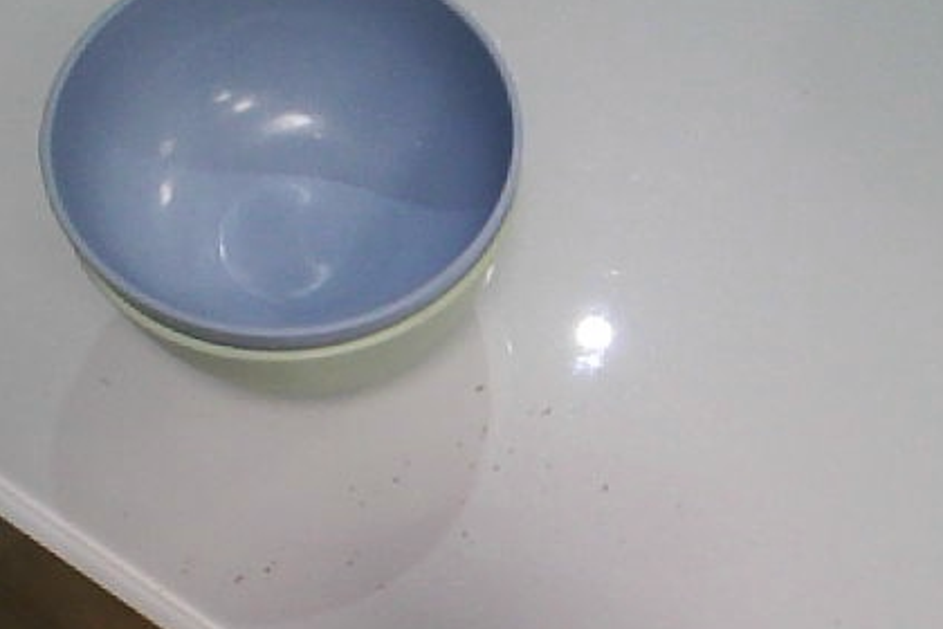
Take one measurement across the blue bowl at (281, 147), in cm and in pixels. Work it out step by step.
Physical size ≈ 13.3 cm
Edges: (41, 160), (517, 160)
Apparent size = 517 − 41 = 476 px
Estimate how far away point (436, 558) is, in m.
0.34
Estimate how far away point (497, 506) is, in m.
0.34
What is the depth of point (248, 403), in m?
0.36
